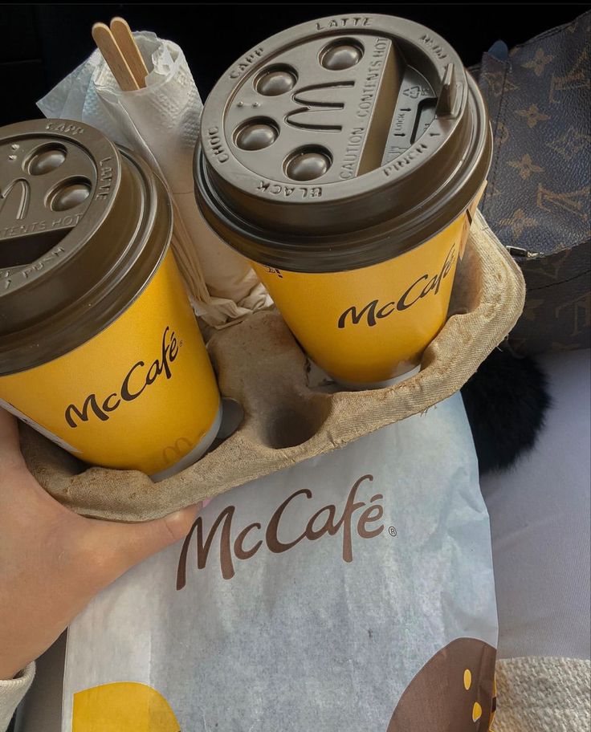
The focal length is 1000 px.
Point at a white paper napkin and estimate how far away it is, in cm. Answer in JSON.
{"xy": [169, 156], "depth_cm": 36.7}
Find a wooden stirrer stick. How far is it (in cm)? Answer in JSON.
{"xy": [129, 50], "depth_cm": 34.6}
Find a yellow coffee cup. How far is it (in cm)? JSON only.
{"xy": [348, 185], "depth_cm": 31.2}
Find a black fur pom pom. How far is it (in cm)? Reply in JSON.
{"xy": [505, 408], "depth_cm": 46.5}
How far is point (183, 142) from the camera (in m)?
0.366
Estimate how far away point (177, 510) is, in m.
0.387
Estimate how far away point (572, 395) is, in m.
0.485
